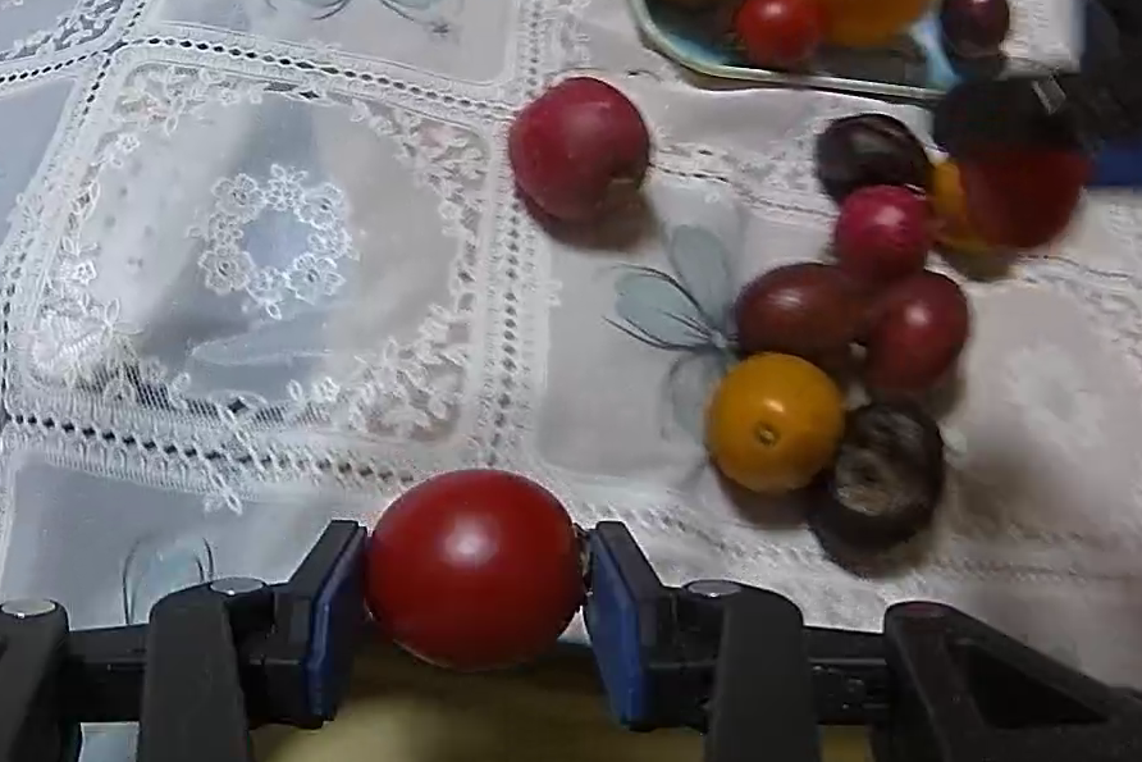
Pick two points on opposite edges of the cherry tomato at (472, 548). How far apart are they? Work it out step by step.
Real span ≈ 3.0 cm
Endpoints: (466, 472), (483, 669)
Span in pixels = √((483 − 466)² + (669 − 472)²) = 198 px
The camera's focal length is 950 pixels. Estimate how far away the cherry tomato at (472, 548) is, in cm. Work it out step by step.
Distance = focal length × real span ÷ span in pixels = 950 × 3.0 ÷ 198 = 14.4 cm
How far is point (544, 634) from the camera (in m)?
0.135
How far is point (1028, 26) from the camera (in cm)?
40.9
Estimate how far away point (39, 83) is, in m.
0.286
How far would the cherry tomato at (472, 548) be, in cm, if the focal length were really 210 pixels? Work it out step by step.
Distance = focal length × real span ÷ span in pixels = 210 × 3.0 ÷ 198 = 3.2 cm
